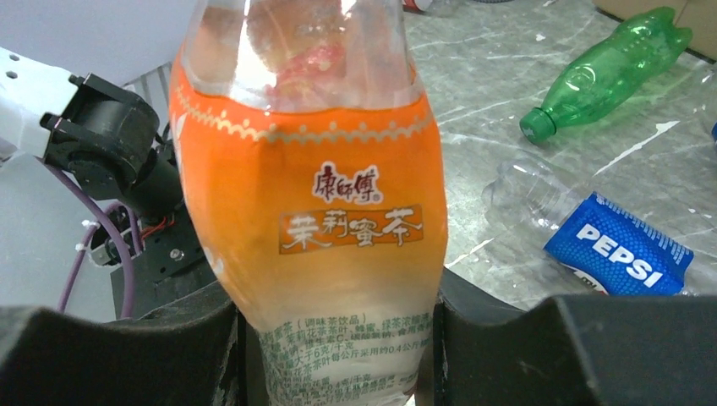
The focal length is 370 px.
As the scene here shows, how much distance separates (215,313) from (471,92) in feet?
1.33

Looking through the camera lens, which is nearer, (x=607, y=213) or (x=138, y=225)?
(x=607, y=213)

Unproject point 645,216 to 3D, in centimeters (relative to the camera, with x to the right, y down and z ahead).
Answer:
(23.3, 1.3, 30.2)

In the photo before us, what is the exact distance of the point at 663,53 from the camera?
32.2cm

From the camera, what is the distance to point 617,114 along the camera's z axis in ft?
1.18

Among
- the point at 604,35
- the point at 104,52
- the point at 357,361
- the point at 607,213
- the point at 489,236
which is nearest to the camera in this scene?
the point at 357,361

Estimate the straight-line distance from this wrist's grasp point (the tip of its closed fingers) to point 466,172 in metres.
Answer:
0.24

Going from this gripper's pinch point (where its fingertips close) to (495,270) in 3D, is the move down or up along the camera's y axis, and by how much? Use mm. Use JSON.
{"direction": "down", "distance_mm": 39}

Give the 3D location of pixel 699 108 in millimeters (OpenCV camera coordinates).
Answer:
(317, -88, 344)

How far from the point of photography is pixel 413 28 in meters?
0.51

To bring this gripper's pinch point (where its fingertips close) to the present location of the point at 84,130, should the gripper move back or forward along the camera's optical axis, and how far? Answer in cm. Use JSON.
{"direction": "forward", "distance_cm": 13.9}

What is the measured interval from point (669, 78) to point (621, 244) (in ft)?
0.79

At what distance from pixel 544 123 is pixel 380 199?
0.33 m

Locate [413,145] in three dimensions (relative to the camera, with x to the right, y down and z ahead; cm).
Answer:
(0.8, -1.0, 6.4)

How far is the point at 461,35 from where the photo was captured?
0.48 m

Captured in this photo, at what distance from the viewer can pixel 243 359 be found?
3.33 inches

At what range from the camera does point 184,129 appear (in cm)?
6.6

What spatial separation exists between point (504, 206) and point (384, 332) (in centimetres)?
28.4

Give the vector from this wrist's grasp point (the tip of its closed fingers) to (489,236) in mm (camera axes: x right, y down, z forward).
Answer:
(115, 12, 173)

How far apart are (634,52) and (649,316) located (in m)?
0.38

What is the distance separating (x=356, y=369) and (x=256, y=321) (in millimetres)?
24

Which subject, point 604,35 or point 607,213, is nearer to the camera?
point 607,213

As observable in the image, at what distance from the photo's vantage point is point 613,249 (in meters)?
0.25

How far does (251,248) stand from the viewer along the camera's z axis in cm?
6.5

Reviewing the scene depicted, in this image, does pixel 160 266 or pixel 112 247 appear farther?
pixel 112 247

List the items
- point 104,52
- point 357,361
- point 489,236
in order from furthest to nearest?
point 104,52, point 489,236, point 357,361

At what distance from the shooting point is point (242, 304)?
0.07 m
